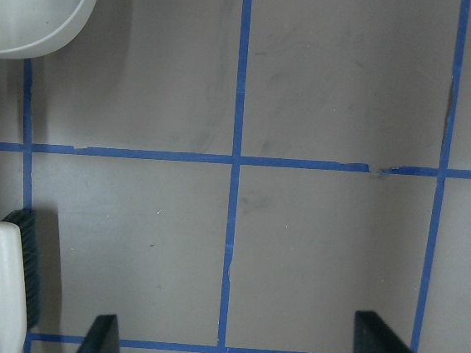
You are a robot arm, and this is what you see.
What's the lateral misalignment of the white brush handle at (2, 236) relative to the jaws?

Left 23.3 centimetres.

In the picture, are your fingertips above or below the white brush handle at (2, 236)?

Below.

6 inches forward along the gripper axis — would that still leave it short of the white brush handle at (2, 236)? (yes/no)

Yes.

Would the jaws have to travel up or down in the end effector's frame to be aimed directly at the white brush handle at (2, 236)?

Down.

